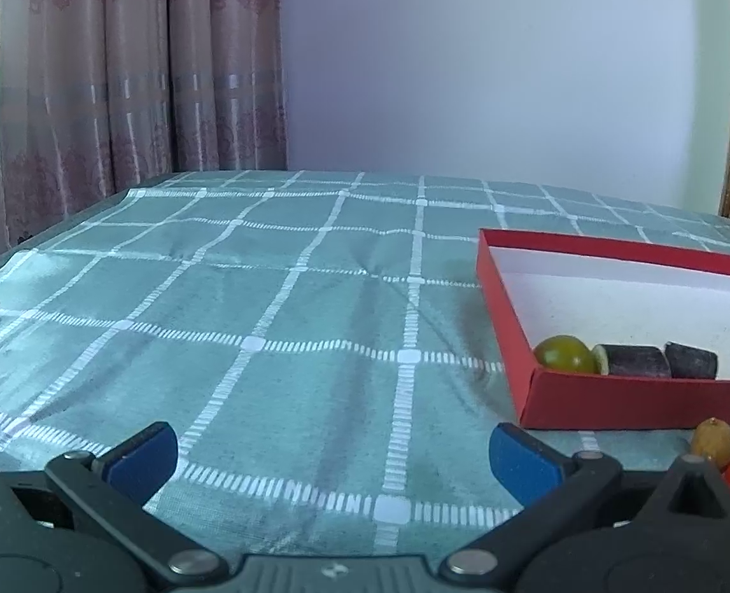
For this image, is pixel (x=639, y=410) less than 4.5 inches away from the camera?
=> no
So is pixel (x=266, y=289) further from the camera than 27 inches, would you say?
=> no
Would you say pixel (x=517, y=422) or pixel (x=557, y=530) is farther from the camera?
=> pixel (x=517, y=422)
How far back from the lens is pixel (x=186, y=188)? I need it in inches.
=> 22.1 inches
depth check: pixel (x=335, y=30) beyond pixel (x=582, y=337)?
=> yes
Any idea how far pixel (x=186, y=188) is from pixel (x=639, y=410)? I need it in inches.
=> 21.6 inches
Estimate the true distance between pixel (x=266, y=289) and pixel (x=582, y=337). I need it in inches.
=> 8.2 inches
